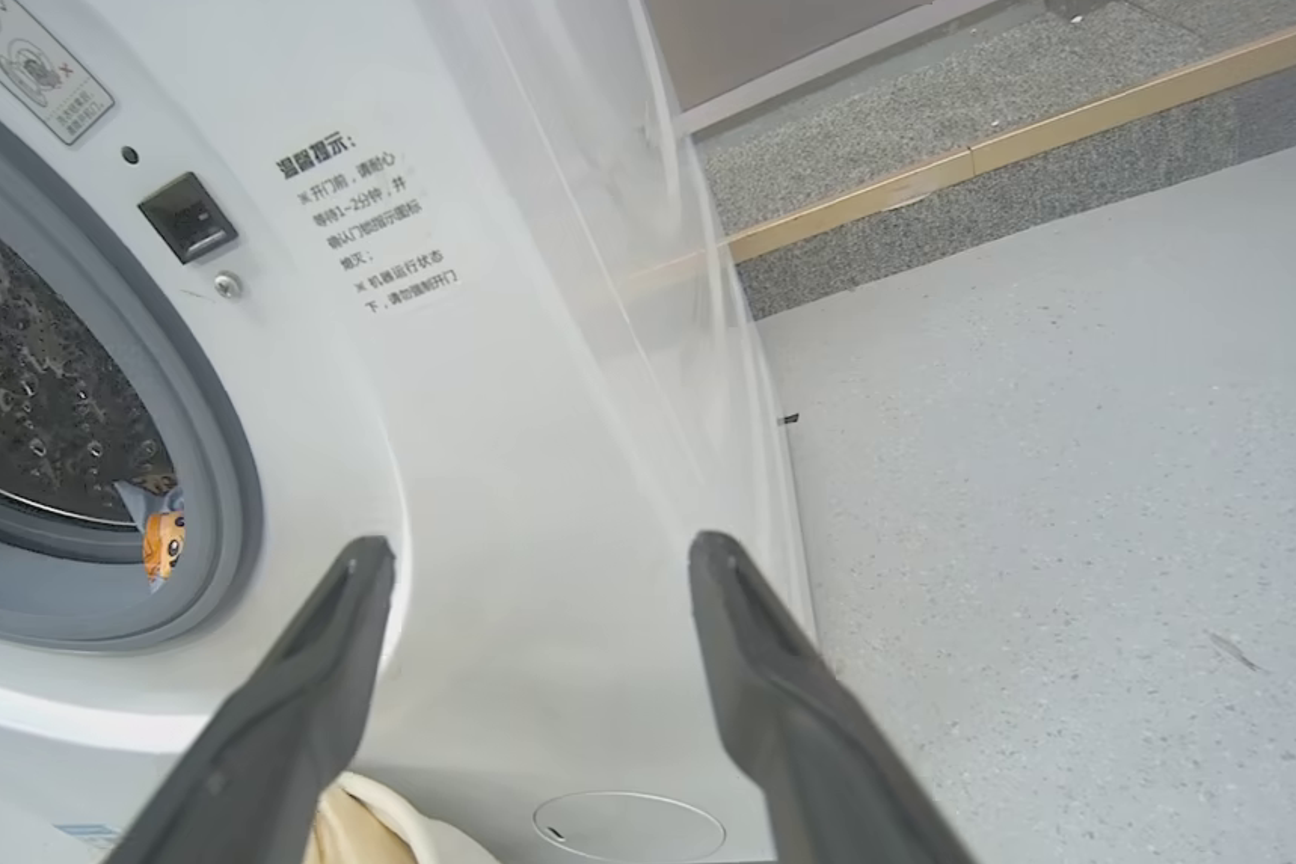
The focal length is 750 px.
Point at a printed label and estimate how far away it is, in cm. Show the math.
Location: (355, 181)
Endpoints: (327, 134), (417, 305)
Size in pixels = √((417 - 327)² + (305 - 134)²) = 193 px
Actual size ≈ 4.8 cm
Distance = focal length × actual size / size in pixels = 750 × 4.8 / 193 = 18.7 cm
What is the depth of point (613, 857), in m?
0.444
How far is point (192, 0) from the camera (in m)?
0.164
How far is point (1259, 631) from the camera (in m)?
0.429
